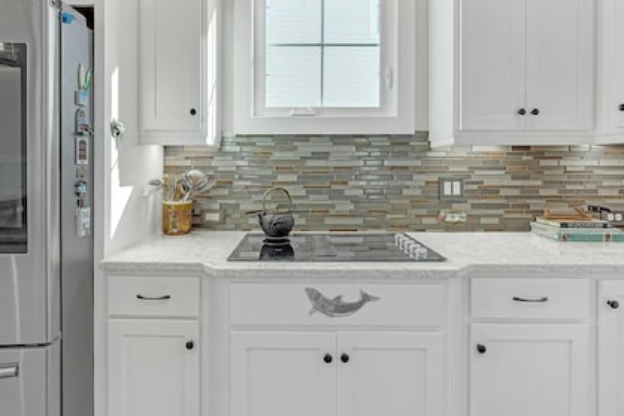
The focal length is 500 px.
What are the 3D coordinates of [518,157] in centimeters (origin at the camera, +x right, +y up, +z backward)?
(103, 26, -255)

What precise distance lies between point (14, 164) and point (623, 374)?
2183 millimetres

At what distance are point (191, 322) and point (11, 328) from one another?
1.90ft

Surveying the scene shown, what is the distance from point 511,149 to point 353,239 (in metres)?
0.93

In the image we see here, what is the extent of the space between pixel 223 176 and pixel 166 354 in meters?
0.98

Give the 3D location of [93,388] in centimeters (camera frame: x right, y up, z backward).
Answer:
(-81, -66, -186)

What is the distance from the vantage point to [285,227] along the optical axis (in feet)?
7.14

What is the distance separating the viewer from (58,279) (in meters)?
1.62

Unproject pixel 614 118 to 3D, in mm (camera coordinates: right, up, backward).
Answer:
(1256, 378, -2126)

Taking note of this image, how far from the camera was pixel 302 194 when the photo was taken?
8.40ft

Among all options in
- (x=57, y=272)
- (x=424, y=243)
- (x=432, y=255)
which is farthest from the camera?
(x=424, y=243)

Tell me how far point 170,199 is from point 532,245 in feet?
5.48

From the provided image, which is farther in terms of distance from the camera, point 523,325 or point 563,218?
point 563,218

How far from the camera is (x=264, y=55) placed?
8.17 ft

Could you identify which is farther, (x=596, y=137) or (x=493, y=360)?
(x=596, y=137)

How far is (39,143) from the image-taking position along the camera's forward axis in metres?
1.53

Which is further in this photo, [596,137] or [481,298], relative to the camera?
[596,137]

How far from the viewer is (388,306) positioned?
1802 mm

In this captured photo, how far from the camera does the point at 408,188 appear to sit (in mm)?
2569

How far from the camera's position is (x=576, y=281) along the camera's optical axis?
1853 millimetres

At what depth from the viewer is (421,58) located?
2.52 m

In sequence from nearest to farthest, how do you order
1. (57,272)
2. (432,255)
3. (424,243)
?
(57,272) → (432,255) → (424,243)

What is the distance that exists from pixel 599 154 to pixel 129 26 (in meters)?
2.30
